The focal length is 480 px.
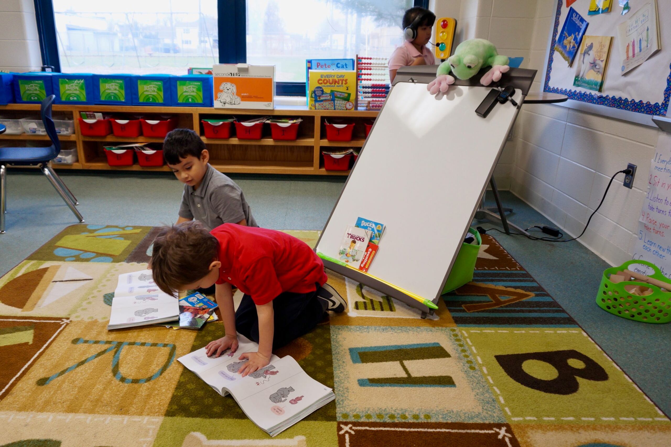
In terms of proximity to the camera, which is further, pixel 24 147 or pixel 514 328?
pixel 24 147

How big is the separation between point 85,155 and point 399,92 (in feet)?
8.89

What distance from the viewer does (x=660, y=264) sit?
2.09 meters

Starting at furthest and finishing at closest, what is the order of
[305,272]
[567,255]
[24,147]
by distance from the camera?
[24,147]
[567,255]
[305,272]

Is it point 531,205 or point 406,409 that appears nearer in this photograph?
point 406,409

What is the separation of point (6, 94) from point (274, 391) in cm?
338

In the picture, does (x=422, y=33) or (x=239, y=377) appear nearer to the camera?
(x=239, y=377)

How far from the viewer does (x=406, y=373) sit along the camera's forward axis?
1.54 m

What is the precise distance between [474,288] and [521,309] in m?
0.23

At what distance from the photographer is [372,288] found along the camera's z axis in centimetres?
200

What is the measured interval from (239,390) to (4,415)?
620 millimetres

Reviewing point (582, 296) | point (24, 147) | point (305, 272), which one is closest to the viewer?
point (305, 272)

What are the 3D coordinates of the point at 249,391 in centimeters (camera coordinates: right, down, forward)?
(-24, 48, 137)

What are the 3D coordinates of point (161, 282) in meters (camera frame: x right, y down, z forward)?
(-0.46, 0.15, 1.27)

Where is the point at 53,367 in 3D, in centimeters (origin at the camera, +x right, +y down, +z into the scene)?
(-87, 45, 149)

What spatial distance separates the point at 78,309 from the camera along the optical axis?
1.82m

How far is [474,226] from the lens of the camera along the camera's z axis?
2.90m

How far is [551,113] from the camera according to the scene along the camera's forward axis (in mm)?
3117

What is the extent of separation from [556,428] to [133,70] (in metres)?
3.96

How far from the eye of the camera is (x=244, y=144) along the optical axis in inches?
147

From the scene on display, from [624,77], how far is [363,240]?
153cm

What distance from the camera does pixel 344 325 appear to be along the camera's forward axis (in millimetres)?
1805

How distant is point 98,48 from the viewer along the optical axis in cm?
394
